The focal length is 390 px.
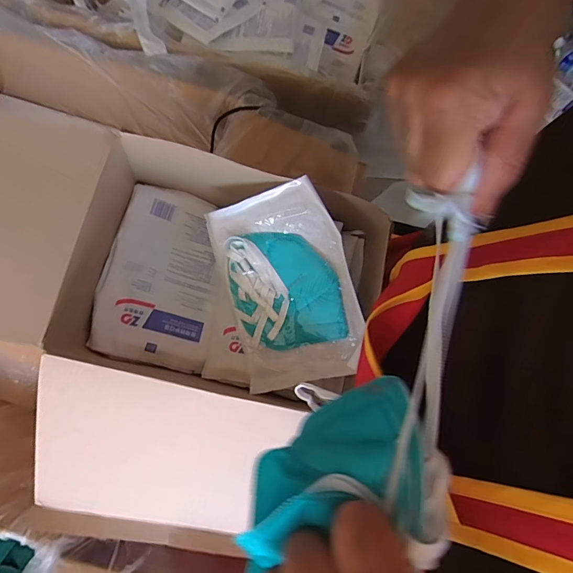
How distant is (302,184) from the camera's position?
36.1 centimetres

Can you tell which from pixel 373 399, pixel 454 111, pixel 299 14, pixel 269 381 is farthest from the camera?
pixel 299 14

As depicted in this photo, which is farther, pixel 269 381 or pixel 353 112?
pixel 353 112

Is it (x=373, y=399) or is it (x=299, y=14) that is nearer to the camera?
(x=373, y=399)

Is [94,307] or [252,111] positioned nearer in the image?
[94,307]

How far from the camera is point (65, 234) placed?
0.30 metres

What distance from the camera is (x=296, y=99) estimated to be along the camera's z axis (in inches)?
23.44

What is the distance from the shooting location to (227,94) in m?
0.58

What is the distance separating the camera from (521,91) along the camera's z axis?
0.612ft

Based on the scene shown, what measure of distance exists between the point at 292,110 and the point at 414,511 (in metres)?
0.58

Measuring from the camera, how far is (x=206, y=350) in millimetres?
434

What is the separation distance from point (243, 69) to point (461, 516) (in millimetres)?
606

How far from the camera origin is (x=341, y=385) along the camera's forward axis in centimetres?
37.4

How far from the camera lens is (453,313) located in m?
0.21

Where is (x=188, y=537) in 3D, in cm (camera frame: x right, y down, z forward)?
(-10.2, 26.0, 40.4)

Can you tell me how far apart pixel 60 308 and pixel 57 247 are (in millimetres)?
110

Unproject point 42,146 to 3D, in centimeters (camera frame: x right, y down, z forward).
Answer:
(-18.8, -10.7, 30.0)

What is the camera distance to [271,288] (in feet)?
1.26

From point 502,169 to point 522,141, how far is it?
0.02 meters

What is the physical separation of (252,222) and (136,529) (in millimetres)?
332

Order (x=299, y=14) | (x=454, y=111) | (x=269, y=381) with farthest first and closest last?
(x=299, y=14) → (x=269, y=381) → (x=454, y=111)

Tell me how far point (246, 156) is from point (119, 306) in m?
0.27

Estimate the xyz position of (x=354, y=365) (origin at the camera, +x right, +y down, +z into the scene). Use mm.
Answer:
(63, 74, 365)
